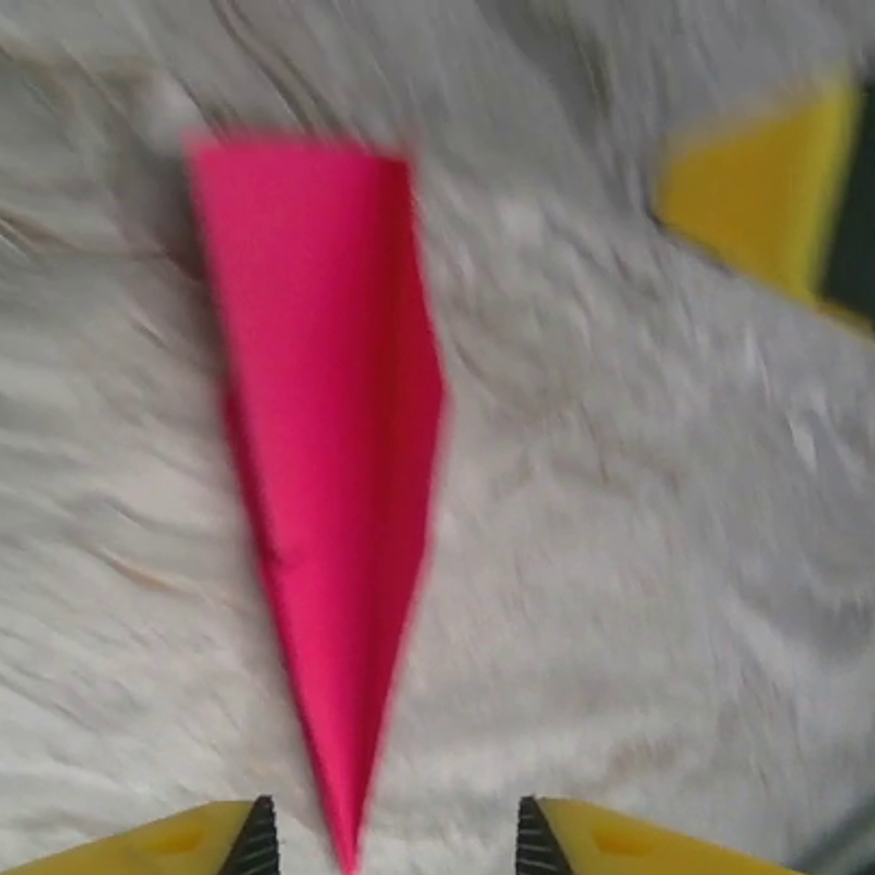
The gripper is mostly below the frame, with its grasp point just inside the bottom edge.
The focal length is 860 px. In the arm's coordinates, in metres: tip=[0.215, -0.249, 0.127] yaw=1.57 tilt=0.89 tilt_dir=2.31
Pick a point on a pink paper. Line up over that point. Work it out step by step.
Pink paper: pixel (334, 401)
Going straight down, the gripper lands at: (20, 731)
Offset right in the image ≈ 0.075 m
Offset up in the image ≈ 0.082 m
Image right, in the arm's axes = (cos(yaw), sin(yaw)) = (cos(1.57), sin(1.57)) = (0.001, 1.000)
Image up, in the arm's axes = (-sin(yaw), cos(yaw)) = (-1.000, 0.001)
Move = offset right × image right + offset up × image up = 0.075 × (0.001, 1.000) + 0.082 × (-1.000, 0.001) = (-0.082, 0.075) m
Goal = tip + move = (0.215, -0.249) + (-0.082, 0.075) = (0.133, -0.174) m
Distance to move = √((-0.082)² + 0.075²) = 0.111 m
Lined up before moving (within 0.02 m)? 0.111 ≥ 0.02, so no
